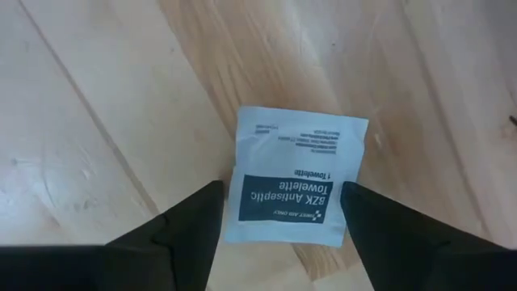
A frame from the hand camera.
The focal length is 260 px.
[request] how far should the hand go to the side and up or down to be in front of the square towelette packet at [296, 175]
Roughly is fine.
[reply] 0 centimeters right; 1 centimeter up
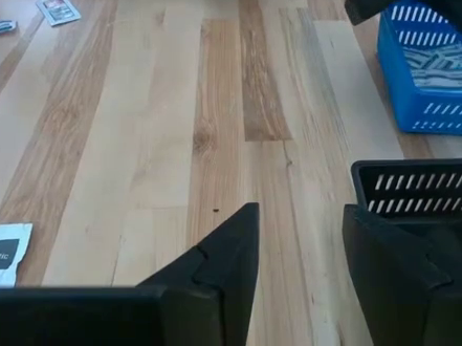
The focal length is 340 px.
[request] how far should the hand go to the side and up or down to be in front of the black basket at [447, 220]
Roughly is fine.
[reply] 12 centimeters right; 7 centimeters down
